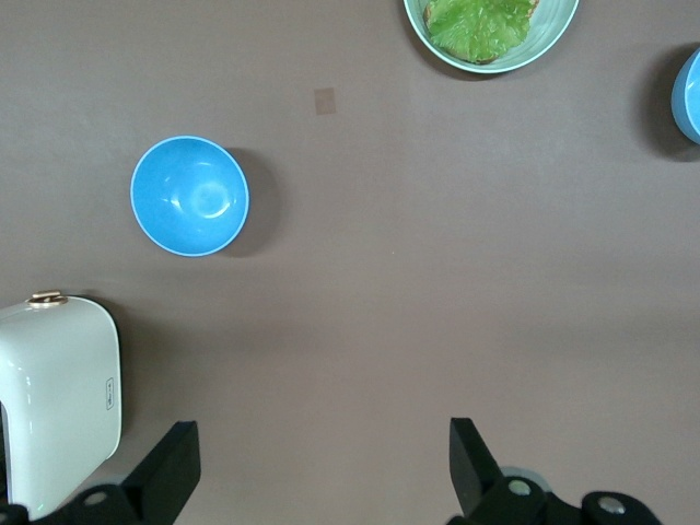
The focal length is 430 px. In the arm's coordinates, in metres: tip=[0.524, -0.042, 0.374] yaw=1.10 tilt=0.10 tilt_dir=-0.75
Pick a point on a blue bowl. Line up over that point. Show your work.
Blue bowl: at (190, 197)
Going straight down, the gripper lands at: (353, 261)
Error right in the picture ≈ -0.199 m
Error up in the picture ≈ 0.084 m
Picture right, in the arm's axes = (cos(yaw), sin(yaw)) = (cos(1.10), sin(1.10)) = (0.454, 0.891)
Picture up, in the arm's axes = (-sin(yaw), cos(yaw)) = (-0.891, 0.454)
Move = error right · picture right + error up · picture up = -0.199 · (0.454, 0.891) + 0.084 · (-0.891, 0.454) = (-0.165, -0.139) m
Target = tip + move = (0.524, -0.042) + (-0.165, -0.139) = (0.359, -0.181) m
Length of the move = √((-0.165)² + (-0.139)²) = 0.216 m
Already lined up (within 0.02 m)? 0.216 ≥ 0.02, so no
